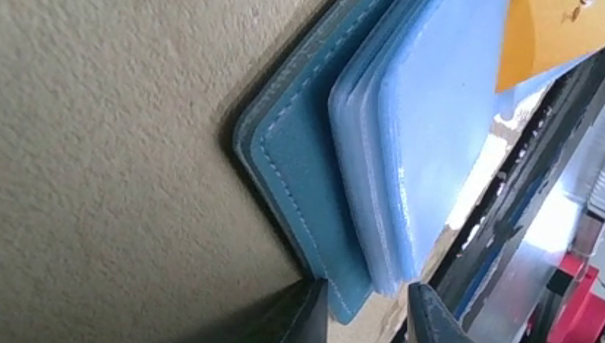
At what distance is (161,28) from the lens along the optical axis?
0.077 m

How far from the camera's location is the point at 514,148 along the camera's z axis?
278 mm

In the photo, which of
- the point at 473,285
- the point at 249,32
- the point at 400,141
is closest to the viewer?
the point at 249,32

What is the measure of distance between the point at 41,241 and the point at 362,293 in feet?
0.327

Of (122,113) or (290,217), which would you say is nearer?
(122,113)

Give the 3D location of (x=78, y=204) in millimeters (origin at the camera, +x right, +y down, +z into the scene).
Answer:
(-26, 4, 80)

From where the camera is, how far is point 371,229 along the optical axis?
0.133 m

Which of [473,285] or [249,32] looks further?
[473,285]

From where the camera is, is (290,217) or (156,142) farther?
(290,217)

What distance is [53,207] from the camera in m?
0.077

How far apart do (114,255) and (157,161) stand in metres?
0.014

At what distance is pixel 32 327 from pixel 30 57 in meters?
0.036

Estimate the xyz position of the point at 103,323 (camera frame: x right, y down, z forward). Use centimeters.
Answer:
(-2.8, 2.2, 9.4)

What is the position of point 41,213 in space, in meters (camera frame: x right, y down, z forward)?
(-0.029, 0.005, 0.076)

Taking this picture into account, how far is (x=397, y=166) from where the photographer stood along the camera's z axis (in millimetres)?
117

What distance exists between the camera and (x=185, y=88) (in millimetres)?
85

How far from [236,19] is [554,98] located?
23.7cm

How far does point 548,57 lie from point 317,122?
9.5cm

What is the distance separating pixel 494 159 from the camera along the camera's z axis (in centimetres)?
24.7

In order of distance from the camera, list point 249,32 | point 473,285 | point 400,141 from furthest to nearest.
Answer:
point 473,285, point 400,141, point 249,32

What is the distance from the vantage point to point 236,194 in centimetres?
10.7

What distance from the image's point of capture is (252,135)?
0.094m
